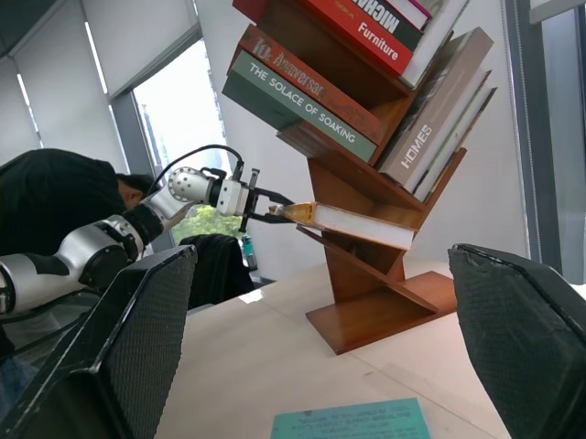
front-most of point column 398, row 401, point column 149, row 384 ... point column 149, row 384
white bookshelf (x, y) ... Not in the image
farther target (point column 389, row 49, point column 251, row 193) ... point column 251, row 193
